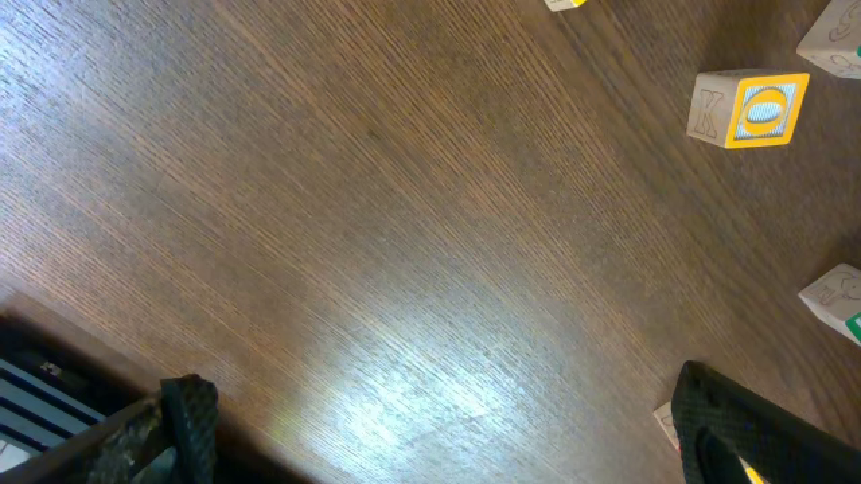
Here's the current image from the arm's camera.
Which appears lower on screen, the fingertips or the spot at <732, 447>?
the spot at <732, 447>
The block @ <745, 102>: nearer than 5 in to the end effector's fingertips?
no
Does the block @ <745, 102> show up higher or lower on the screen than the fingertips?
higher
